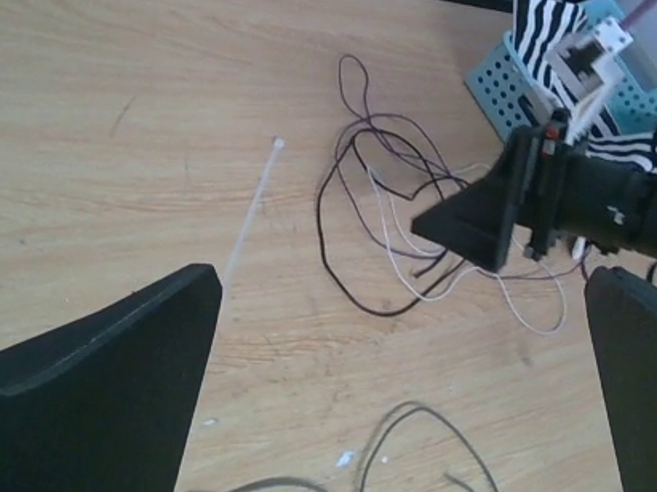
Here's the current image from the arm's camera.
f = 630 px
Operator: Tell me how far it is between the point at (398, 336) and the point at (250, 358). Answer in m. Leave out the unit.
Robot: 0.135
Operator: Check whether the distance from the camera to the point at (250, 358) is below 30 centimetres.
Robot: No.
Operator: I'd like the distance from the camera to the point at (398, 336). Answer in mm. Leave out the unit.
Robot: 532
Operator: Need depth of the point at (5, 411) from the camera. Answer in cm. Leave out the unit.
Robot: 7.7
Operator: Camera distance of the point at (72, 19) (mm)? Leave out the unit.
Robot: 486
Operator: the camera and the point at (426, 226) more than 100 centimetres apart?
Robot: No.
